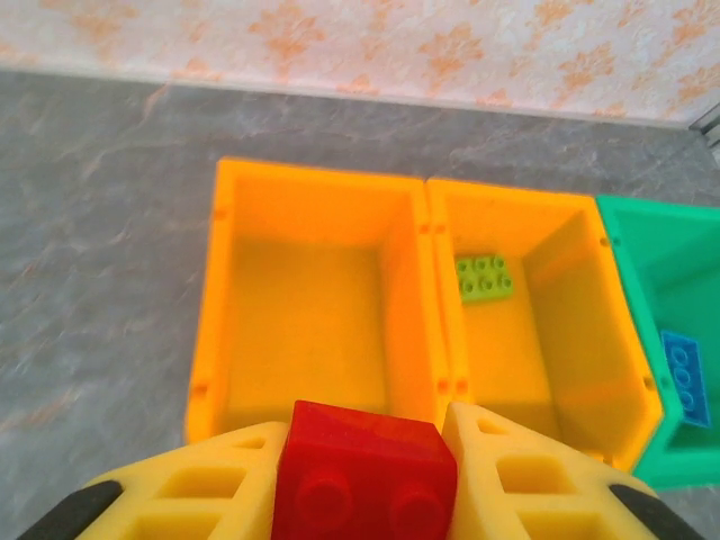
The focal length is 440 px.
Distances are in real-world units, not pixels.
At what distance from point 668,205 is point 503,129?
16.0 cm

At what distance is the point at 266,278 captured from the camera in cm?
29.5

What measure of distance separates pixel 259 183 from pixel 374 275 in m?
0.109

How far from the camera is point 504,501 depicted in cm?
5.9

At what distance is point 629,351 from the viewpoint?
0.249 meters

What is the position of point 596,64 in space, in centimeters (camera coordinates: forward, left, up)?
(41.9, -23.2, 19.7)

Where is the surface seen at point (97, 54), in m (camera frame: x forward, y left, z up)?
(0.342, 0.201, 0.169)

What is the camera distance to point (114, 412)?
9.80 inches

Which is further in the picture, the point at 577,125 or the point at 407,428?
the point at 577,125

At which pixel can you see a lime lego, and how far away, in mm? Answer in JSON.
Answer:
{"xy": [485, 276], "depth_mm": 326}

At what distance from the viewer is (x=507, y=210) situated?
0.939ft

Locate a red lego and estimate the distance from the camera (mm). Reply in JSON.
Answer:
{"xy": [366, 467], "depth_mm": 70}

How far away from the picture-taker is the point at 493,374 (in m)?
0.307

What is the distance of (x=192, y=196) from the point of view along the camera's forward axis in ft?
1.034

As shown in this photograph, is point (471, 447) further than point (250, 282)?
No

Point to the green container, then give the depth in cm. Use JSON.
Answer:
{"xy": [663, 281], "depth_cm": 36.2}

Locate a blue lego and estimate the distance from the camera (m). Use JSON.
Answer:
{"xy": [683, 375], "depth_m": 0.316}

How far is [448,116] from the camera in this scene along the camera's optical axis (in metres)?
0.406

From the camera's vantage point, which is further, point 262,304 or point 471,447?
point 262,304

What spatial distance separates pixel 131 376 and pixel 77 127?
0.189m

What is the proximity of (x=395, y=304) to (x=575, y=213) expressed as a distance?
135mm
